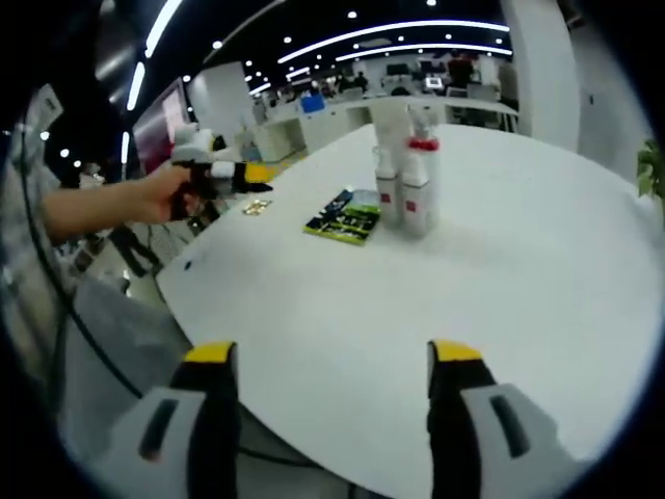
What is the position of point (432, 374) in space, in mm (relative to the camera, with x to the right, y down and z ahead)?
(46, 59, 81)

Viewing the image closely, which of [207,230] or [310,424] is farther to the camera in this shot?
[207,230]

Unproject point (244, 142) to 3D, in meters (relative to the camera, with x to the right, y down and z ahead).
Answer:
(-1.721, -2.052, 3.651)

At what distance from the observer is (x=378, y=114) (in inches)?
9.72

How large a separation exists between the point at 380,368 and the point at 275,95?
6144mm

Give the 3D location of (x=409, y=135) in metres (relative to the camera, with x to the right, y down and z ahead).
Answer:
(0.098, -0.143, 0.239)

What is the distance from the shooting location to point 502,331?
15.7 cm

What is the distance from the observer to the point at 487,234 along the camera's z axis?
25.8 cm

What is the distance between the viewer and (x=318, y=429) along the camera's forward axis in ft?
0.452

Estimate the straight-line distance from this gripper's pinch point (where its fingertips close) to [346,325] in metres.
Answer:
0.092

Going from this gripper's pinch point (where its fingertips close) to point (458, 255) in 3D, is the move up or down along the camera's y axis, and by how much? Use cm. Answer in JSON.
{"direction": "up", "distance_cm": 4.6}

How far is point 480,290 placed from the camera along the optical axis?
200 mm

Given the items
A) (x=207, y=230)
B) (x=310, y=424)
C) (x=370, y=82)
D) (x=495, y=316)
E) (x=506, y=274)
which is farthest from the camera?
(x=370, y=82)

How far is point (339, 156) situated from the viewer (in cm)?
65.2

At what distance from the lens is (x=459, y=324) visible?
0.180 m

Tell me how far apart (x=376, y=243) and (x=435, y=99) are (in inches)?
104.84

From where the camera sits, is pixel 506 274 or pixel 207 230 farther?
pixel 207 230

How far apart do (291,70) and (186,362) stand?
21.412 feet

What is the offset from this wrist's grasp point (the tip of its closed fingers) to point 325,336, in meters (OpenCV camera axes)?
(-0.019, 0.036, 0.084)

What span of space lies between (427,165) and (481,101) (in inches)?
122.66

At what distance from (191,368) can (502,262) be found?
1.037 feet

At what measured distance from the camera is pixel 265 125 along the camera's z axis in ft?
9.971

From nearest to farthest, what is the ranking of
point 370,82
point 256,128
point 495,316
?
point 495,316, point 256,128, point 370,82

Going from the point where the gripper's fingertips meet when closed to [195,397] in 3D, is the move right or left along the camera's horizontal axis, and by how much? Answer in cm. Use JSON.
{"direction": "left", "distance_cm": 6.3}

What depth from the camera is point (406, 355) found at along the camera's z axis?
175 millimetres

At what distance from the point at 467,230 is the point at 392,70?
5.681m

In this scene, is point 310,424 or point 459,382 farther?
point 310,424
